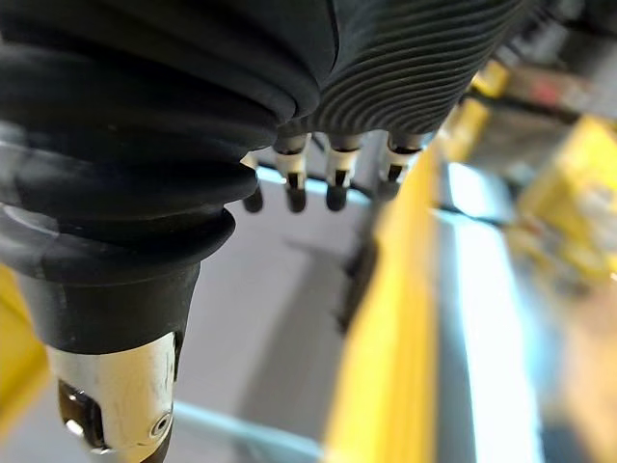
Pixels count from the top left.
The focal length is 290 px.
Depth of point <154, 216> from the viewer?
5.4 centimetres
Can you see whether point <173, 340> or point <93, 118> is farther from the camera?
Point <173, 340>
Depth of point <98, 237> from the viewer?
5.6 centimetres
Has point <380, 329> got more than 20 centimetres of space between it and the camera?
Yes
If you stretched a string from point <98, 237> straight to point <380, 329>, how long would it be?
35.8 centimetres
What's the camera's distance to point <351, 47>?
6.2 centimetres
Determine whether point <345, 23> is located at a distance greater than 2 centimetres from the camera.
Yes
